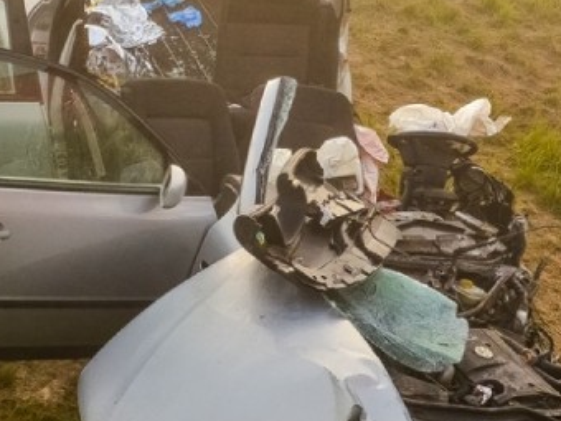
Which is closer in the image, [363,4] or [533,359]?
[533,359]

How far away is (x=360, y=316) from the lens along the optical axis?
5505mm

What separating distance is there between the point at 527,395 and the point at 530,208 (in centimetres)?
381

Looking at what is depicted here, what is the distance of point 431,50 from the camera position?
11.8 meters

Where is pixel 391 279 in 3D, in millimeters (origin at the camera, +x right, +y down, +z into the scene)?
(458, 284, 5725)

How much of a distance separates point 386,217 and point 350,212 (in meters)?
0.87

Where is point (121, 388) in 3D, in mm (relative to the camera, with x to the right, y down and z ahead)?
(-606, 677, 5294)

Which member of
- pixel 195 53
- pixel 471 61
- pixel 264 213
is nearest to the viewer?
pixel 264 213

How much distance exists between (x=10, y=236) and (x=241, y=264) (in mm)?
1014

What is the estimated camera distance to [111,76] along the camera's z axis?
8.70m

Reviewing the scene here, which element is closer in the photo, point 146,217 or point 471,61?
point 146,217

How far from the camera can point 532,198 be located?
944 centimetres

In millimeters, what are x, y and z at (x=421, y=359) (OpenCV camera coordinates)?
(552, 581, 5464)

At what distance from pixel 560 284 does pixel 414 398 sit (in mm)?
3090

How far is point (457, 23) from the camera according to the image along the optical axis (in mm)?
12392

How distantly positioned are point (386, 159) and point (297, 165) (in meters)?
2.11

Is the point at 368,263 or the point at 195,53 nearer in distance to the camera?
the point at 368,263

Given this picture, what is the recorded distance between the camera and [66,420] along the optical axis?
639 cm

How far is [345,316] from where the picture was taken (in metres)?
5.39

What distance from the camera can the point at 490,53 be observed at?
1203 centimetres

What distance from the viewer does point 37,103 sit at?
19.7 feet

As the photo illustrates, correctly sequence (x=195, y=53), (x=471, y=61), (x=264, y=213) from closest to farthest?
1. (x=264, y=213)
2. (x=195, y=53)
3. (x=471, y=61)

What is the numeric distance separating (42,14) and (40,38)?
130 millimetres
